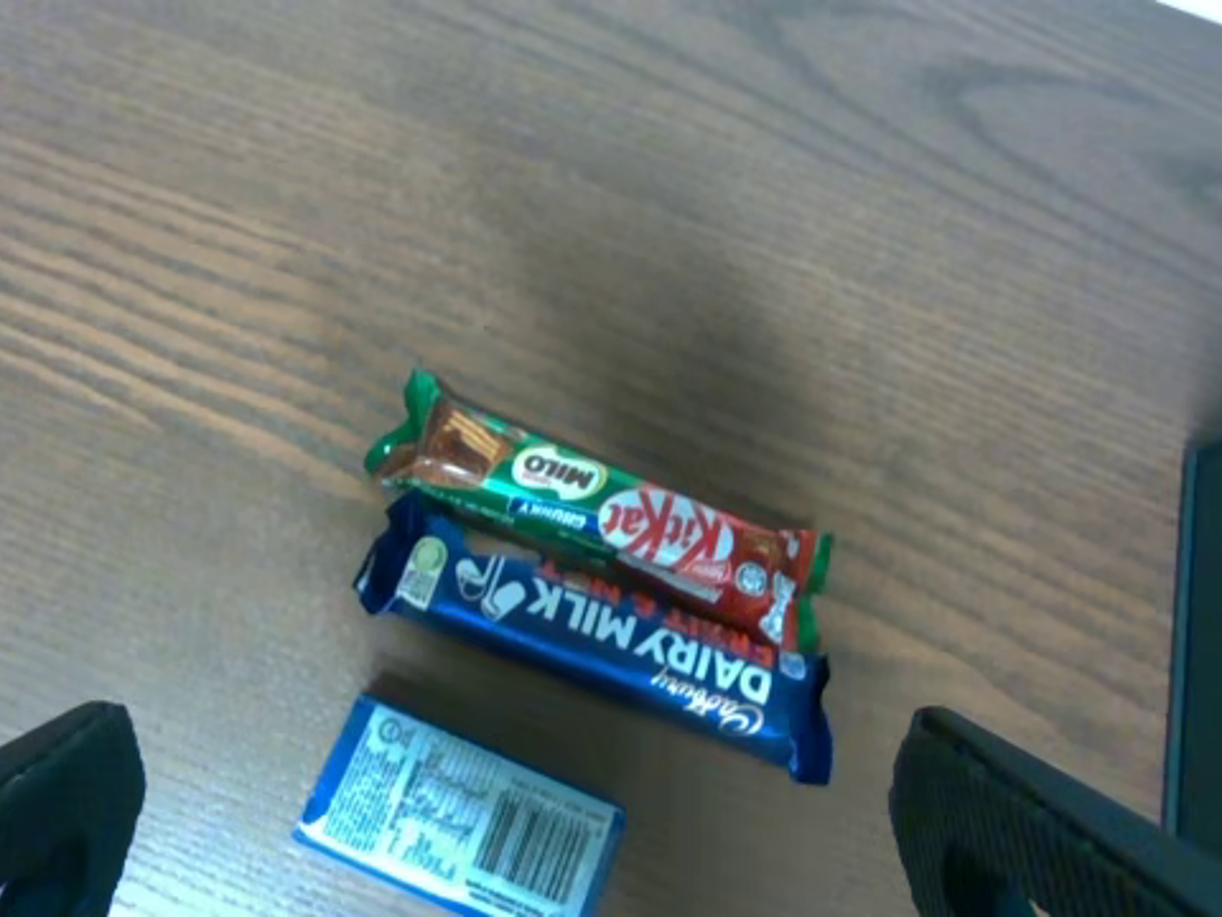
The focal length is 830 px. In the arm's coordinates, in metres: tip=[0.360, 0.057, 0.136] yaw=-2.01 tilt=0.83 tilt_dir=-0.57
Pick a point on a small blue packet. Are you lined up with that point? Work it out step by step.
Small blue packet: pixel (462, 808)
Spot straight below the gripper: (435, 762)
Error right in the image ≈ 0.007 m
Error up in the image ≈ -0.011 m
Image right, in the arm's axes = (cos(yaw), sin(yaw)) = (cos(-2.01), sin(-2.01)) = (-0.425, -0.905)
Image up, in the arm's axes = (-sin(yaw), cos(yaw)) = (0.905, -0.425)
Move = error right × image right + error up × image up = 0.007 × (-0.425, -0.905) + (-0.011) × (0.905, -0.425) = (-0.013, -0.002) m
New position = tip + move = (0.360, 0.057) + (-0.013, -0.002) = (0.347, 0.055) m
Length of the move = √((-0.013)² + (-0.002)²) = 0.013 m
Lined up (within 0.02 m)? 0.013 < 0.02, so yes
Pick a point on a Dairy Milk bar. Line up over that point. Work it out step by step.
Dairy Milk bar: pixel (596, 635)
Spot straight below the gripper: (435, 762)
Error right in the image ≈ 0.044 m
Error up in the image ≈ 0.034 m
Image right, in the arm's axes = (cos(yaw), sin(yaw)) = (cos(-2.01), sin(-2.01)) = (-0.425, -0.905)
Image up, in the arm's axes = (-sin(yaw), cos(yaw)) = (0.905, -0.425)
Move = error right × image right + error up × image up = 0.044 × (-0.425, -0.905) + 0.034 × (0.905, -0.425) = (0.012, -0.054) m
New position = tip + move = (0.360, 0.057) + (0.012, -0.054) = (0.372, 0.003) m
Length of the move = √(0.012² + (-0.054)²) = 0.055 m
Lined up already (within 0.02 m)? 0.055 ≥ 0.02, so no
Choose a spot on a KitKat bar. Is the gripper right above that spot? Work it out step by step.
KitKat bar: pixel (609, 518)
Spot straight below the gripper: (435, 762)
Error right in the image ≈ 0.047 m
Error up in the image ≈ 0.067 m
Image right, in the arm's axes = (cos(yaw), sin(yaw)) = (cos(-2.01), sin(-2.01)) = (-0.425, -0.905)
Image up, in the arm's axes = (-sin(yaw), cos(yaw)) = (0.905, -0.425)
Move = error right × image right + error up × image up = 0.047 × (-0.425, -0.905) + 0.067 × (0.905, -0.425) = (0.041, -0.071) m
New position = tip + move = (0.360, 0.057) + (0.041, -0.071) = (0.401, -0.014) m
Length of the move = √(0.041² + (-0.071)²) = 0.082 m
Lined up (within 0.02 m)? 0.082 ≥ 0.02, so no
